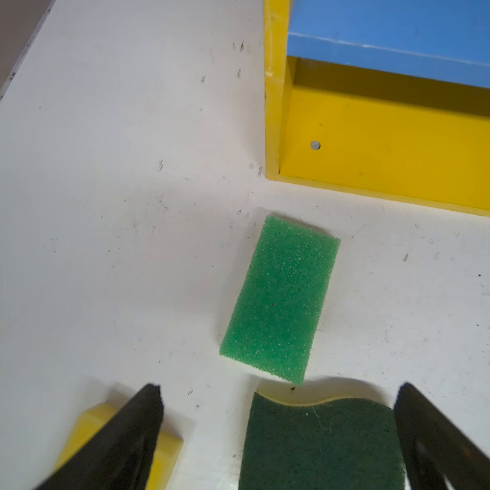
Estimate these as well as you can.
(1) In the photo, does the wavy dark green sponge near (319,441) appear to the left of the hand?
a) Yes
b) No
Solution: b
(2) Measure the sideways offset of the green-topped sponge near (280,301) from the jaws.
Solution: Right 0.006 m
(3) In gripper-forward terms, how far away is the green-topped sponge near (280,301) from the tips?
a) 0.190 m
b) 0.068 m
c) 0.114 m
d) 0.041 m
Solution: c
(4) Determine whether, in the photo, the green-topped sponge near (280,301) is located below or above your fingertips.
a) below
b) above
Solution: b
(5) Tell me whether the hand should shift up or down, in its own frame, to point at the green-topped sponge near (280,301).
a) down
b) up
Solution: a
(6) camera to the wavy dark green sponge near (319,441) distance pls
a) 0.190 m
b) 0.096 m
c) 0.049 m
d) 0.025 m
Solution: a
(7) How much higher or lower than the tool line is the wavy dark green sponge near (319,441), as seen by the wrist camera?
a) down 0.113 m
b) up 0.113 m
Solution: a
